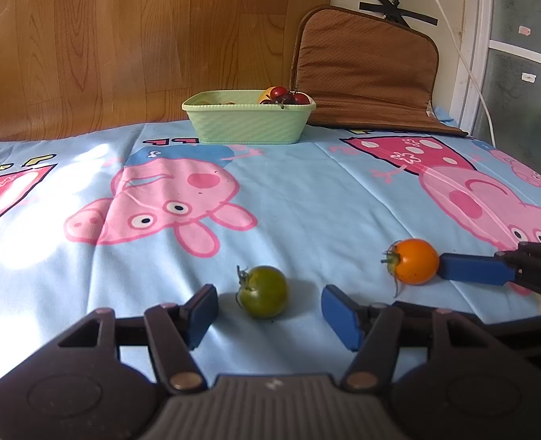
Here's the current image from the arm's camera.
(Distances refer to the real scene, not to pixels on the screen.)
How far does pixel (338, 293) sit from pixel (113, 335)? Tell me briefly.
~100 mm
Tell me if pixel (113, 335) is beyond 30 mm from the camera.
yes
which one is more distant pixel (108, 262) or pixel (149, 315)
Answer in a sentence.
Pixel (108, 262), it's more distant.
Depth estimate for pixel (176, 59), please. Tell me briefly.
Close to 469 mm.
